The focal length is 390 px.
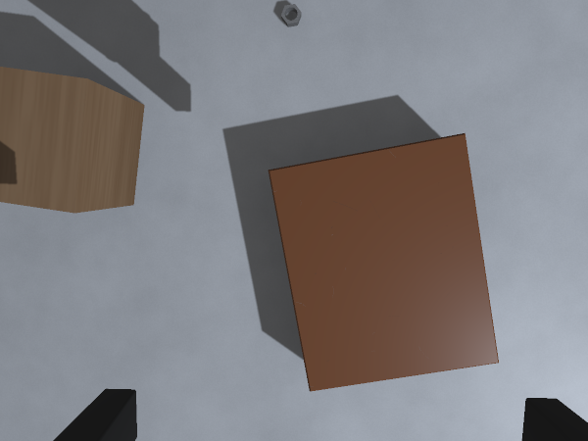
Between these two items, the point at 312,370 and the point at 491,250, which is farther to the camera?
the point at 491,250

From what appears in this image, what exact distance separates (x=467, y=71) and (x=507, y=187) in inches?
2.68

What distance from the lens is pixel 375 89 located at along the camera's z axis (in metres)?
0.217

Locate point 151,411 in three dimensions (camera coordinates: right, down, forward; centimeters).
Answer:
(-8.7, 11.7, 24.1)

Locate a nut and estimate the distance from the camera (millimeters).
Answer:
(291,9), 212 millimeters

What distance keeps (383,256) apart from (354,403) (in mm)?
100

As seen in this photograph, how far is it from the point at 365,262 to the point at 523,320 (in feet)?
0.355

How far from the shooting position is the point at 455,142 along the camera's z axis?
0.617 feet

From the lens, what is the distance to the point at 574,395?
0.230 m

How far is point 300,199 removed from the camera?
194 millimetres

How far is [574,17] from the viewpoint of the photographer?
209 mm

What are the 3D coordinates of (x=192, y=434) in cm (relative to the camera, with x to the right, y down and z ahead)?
(-6.2, 13.1, 24.2)

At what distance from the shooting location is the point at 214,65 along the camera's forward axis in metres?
0.219

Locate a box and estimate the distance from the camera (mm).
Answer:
(385, 263), 195 mm

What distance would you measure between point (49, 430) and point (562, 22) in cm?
38.1

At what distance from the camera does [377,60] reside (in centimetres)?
21.5

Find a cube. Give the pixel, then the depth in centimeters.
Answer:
(56, 141), 16.8 centimeters

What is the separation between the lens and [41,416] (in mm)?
245

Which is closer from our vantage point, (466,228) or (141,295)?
(466,228)
